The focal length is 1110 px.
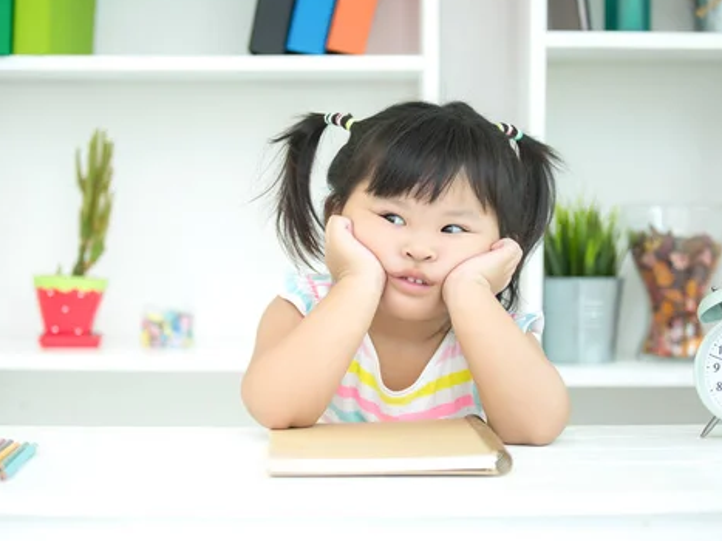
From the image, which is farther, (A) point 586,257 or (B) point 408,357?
(A) point 586,257

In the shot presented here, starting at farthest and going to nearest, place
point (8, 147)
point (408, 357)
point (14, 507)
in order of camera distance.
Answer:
point (8, 147)
point (408, 357)
point (14, 507)

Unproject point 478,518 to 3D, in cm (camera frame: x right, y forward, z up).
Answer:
(8, 76, -17)

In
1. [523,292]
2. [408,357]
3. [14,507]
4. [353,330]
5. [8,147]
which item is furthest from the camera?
[8,147]

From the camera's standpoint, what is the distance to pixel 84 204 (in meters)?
2.12

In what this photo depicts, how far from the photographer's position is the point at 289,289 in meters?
1.37

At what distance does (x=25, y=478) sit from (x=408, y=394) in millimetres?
599

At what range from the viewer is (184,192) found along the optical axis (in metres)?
2.26

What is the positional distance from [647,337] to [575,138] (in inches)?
17.4

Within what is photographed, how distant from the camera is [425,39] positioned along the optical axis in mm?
1904

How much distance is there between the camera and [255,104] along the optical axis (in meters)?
2.25

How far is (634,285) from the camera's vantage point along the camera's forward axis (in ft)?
7.29

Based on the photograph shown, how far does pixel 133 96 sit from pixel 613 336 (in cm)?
106

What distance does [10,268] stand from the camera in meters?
2.27

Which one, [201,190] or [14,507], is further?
[201,190]

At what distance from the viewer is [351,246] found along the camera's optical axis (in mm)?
1163

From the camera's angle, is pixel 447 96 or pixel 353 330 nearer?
pixel 353 330

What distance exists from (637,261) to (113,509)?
4.78ft

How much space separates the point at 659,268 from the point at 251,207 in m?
0.82

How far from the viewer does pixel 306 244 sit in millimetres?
1482

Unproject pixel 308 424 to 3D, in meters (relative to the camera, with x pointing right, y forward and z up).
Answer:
(-0.05, 1.11, -0.15)

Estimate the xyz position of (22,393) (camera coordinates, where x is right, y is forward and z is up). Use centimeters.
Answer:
(-70, 230, -25)

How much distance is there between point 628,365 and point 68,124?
1.20 meters
